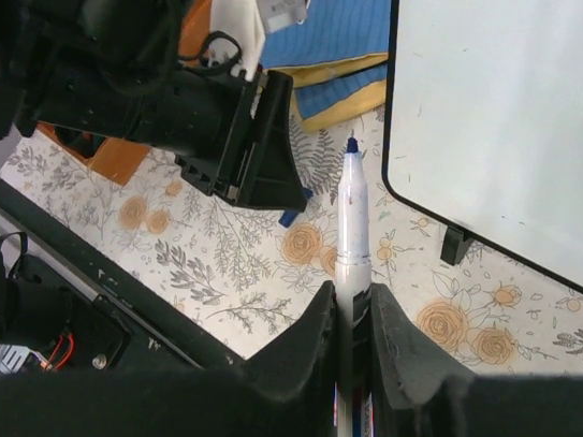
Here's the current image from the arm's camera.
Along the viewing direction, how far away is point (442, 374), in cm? around 7.3 centimeters
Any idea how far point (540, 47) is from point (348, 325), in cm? around 20.3 centimeters
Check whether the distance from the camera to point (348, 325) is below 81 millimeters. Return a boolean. false
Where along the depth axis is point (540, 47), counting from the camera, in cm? around 23.4 centimeters
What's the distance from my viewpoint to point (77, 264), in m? around 0.555 meters
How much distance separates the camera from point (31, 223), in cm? around 61.9 centimeters
